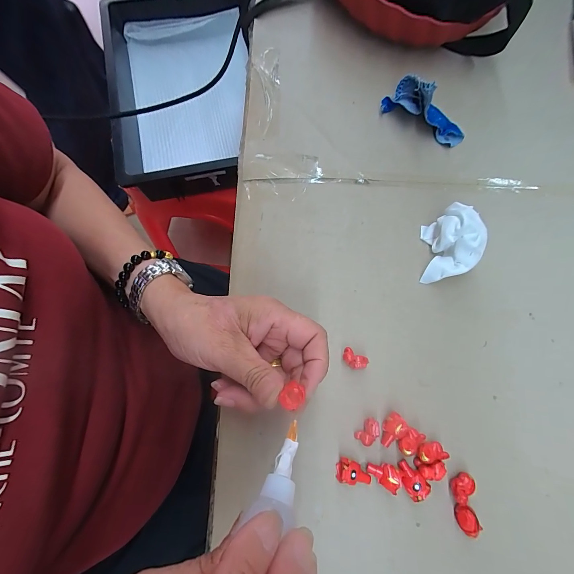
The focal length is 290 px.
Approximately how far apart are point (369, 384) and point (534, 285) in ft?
0.603

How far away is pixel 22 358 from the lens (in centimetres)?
16.9

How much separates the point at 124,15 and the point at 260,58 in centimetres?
50.3

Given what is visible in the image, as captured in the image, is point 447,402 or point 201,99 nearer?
point 447,402

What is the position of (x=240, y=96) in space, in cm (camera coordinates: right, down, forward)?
(-9.5, -38.9, 60.1)

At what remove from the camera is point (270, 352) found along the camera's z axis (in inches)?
8.56

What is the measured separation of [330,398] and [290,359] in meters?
0.059

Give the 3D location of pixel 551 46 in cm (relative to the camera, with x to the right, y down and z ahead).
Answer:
(33.0, -30.0, 36.7)

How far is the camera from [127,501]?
0.794 ft

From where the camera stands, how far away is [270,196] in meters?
0.298

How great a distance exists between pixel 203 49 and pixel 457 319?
2.577 ft

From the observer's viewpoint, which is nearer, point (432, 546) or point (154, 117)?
point (432, 546)

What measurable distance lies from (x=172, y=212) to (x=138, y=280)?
41.7 cm

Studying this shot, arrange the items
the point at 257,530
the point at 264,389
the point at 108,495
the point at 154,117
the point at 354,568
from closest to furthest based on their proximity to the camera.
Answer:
the point at 257,530 < the point at 264,389 < the point at 354,568 < the point at 108,495 < the point at 154,117

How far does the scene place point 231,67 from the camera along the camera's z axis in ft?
1.893

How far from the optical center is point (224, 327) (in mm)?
198

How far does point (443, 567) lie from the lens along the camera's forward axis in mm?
212

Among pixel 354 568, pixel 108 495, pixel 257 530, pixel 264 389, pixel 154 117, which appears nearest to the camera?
pixel 257 530

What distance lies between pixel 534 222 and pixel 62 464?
1.416 ft

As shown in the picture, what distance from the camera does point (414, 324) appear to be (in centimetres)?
25.8

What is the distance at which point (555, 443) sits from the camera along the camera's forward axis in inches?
9.37

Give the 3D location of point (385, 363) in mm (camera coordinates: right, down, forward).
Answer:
(84, 65, 250)
